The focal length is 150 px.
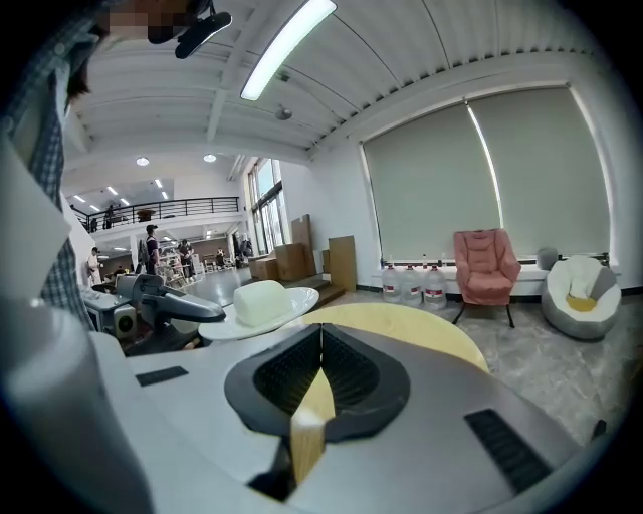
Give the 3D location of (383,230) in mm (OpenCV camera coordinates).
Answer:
(974, -343, 2303)

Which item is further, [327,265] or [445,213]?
[327,265]

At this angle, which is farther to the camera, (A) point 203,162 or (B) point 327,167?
(A) point 203,162

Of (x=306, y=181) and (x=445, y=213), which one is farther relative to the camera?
(x=306, y=181)

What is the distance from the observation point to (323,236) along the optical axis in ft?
10.097

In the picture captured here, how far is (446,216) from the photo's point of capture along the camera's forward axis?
1.574m

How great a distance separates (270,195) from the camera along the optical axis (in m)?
5.044

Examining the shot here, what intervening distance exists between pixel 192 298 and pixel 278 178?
17.072 feet

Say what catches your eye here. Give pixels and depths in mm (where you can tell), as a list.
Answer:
- plate [223, 324]
- table [423, 330]: 355 mm
- food [262, 298]
- pink armchair [485, 264]

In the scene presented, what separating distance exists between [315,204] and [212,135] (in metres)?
2.173

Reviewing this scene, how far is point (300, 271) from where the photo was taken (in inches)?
117.82

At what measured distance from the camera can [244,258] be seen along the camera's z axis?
621.5 cm

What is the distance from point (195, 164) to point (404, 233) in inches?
337.61

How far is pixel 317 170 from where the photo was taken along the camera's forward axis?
113.24 inches

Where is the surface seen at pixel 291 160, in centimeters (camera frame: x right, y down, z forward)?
(-59.9, -184.6, 276.1)

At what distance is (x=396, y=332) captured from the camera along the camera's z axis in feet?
1.246

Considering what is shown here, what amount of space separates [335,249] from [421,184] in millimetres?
1780

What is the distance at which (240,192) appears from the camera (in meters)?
6.499
